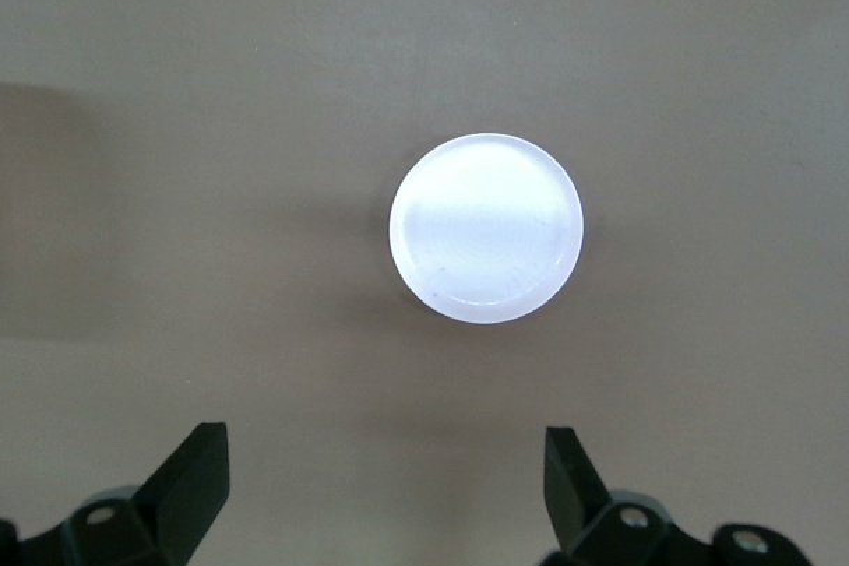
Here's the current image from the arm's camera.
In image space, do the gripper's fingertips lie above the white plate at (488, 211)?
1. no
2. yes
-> 1.
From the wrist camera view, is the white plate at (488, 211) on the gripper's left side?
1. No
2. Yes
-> 1.
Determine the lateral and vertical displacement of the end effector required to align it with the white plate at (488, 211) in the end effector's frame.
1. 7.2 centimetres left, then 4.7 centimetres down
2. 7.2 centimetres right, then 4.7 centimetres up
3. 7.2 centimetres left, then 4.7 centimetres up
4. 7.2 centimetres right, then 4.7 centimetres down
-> 2.
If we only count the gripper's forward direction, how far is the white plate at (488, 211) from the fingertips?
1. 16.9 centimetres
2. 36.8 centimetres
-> 2.
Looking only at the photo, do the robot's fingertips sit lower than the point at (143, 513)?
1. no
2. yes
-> 1.
